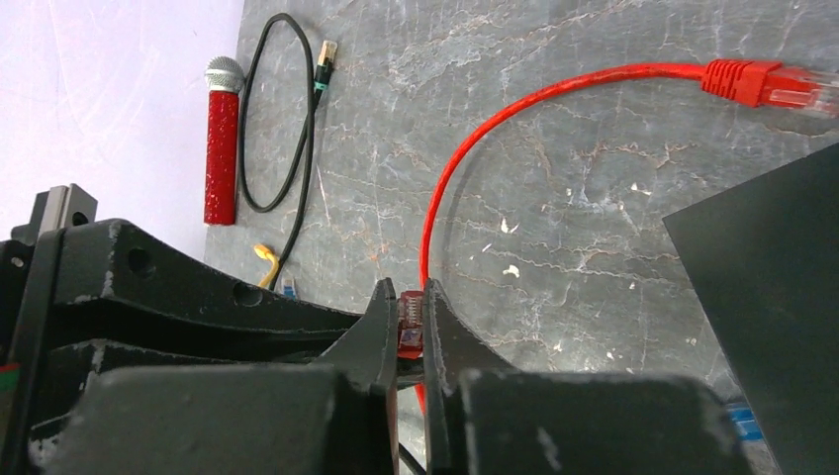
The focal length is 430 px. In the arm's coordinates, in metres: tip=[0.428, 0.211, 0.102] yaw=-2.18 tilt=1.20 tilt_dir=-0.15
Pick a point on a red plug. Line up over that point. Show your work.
Red plug: at (409, 322)
Going straight down, the gripper lands at: (414, 288)
Gap right in the image ≈ 0.035 m
Gap up in the image ≈ -0.007 m
Image right, in the arm's axes = (cos(yaw), sin(yaw)) = (cos(-2.18), sin(-2.18)) = (-0.572, -0.820)
Image up, in the arm's axes = (-sin(yaw), cos(yaw)) = (0.820, -0.572)
Move = gap right × image right + gap up × image up = 0.035 × (-0.572, -0.820) + (-0.007) × (0.820, -0.572) = (-0.026, -0.025) m
Goal = tip + move = (0.428, 0.211) + (-0.026, -0.025) = (0.402, 0.186) m
Distance to move = √((-0.026)² + (-0.025)²) = 0.036 m
Lined up already (within 0.02 m)? 0.036 ≥ 0.02, so no
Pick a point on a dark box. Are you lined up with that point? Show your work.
Dark box: at (762, 297)
Going straight down, the gripper lands at: (414, 288)
Gap right in the image ≈ 0.086 m
Gap up in the image ≈ -0.002 m
Image right, in the arm's axes = (cos(yaw), sin(yaw)) = (cos(-2.18), sin(-2.18)) = (-0.572, -0.820)
Image up, in the arm's axes = (-sin(yaw), cos(yaw)) = (0.820, -0.572)
Move = gap right × image right + gap up × image up = 0.086 × (-0.572, -0.820) + (-0.002) × (0.820, -0.572) = (-0.051, -0.069) m
Goal = tip + move = (0.428, 0.211) + (-0.051, -0.069) = (0.377, 0.142) m
Distance to move = √((-0.051)² + (-0.069)²) = 0.086 m
Lined up (within 0.02 m)? 0.086 ≥ 0.02, so no
